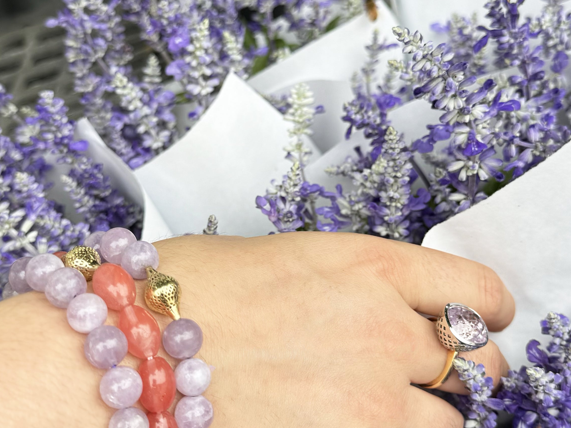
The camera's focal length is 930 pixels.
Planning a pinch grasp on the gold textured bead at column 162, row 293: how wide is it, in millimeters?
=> 9
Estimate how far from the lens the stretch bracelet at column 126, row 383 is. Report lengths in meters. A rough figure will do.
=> 0.21
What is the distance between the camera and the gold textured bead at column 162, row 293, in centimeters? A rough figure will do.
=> 22
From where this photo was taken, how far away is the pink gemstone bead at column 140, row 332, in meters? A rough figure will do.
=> 0.22
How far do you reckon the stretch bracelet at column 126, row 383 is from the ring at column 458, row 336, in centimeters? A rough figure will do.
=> 9
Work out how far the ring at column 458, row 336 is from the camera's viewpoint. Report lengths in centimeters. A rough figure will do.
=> 25
